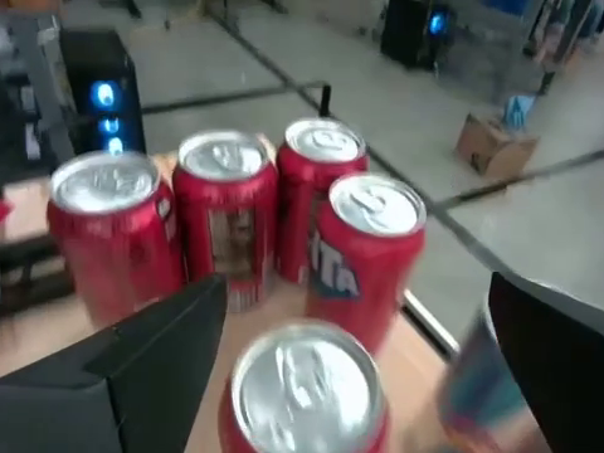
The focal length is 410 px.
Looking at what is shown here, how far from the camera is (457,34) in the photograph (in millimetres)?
2816

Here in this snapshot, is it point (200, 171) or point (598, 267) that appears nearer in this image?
point (200, 171)

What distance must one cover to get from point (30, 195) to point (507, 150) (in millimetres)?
1964

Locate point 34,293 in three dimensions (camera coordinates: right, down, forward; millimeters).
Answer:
(-218, 55, 345)

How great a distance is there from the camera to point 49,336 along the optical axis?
0.34 metres

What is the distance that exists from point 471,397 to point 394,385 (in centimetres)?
10.9

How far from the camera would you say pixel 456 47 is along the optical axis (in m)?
2.86

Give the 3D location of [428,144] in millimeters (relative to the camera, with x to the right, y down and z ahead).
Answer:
(710, -462, 2243)

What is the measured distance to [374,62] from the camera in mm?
3133

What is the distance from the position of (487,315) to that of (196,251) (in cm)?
17.3

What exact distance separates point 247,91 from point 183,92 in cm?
37.6

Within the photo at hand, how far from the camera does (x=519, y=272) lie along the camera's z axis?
1.56m

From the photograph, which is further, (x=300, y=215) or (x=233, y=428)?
(x=300, y=215)

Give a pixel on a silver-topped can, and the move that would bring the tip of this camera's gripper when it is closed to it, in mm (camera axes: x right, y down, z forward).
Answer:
[303,385], offset (-16, 38, 34)

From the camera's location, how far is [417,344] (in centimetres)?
30.2

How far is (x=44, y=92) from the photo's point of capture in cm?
119.8

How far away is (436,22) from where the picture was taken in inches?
106.68

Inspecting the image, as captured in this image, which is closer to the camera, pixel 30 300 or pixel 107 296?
pixel 107 296
